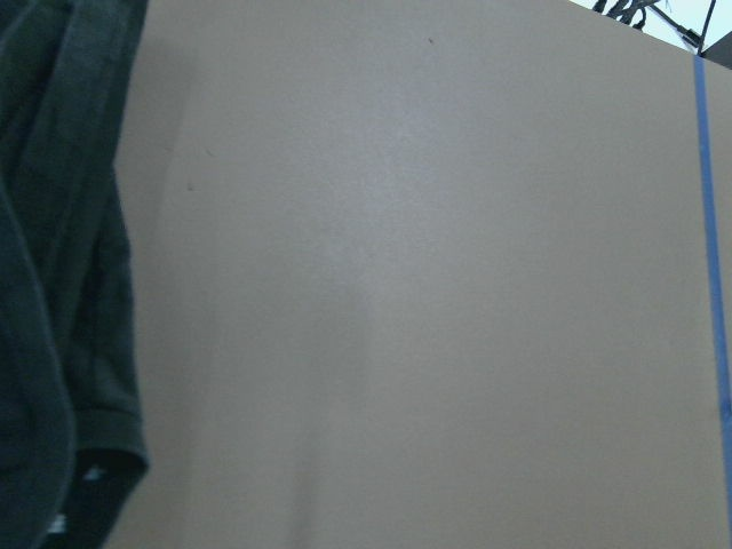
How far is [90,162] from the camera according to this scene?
229 mm

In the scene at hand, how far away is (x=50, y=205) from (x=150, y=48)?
99mm

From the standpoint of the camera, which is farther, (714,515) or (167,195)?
(714,515)

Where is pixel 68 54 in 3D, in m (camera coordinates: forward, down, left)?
(0.238, -0.099, 0.135)

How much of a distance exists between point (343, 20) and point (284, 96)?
0.218 feet

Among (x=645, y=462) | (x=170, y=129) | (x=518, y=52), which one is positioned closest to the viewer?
(x=170, y=129)

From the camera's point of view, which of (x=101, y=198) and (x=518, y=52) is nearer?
(x=101, y=198)

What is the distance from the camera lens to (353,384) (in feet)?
0.82

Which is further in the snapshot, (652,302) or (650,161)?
(650,161)

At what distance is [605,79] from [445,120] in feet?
0.45

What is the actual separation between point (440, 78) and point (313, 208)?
12.1cm

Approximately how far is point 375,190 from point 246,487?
15.8cm

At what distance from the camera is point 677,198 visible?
0.35 metres

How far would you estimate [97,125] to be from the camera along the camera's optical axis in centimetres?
23.4

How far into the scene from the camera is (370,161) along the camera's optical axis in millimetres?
287

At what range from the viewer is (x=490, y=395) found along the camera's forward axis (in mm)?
271

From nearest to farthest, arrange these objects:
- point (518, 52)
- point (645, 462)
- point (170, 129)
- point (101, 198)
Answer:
1. point (101, 198)
2. point (170, 129)
3. point (645, 462)
4. point (518, 52)

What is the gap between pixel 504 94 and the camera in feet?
1.09

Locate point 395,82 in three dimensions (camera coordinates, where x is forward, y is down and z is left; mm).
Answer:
(307, -110, -16)

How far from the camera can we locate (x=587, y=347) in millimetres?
298

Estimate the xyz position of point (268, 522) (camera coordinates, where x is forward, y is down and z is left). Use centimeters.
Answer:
(22.2, 10.5, 4.2)

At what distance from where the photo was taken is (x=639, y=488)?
283 millimetres

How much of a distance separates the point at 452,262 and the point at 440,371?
0.194 ft
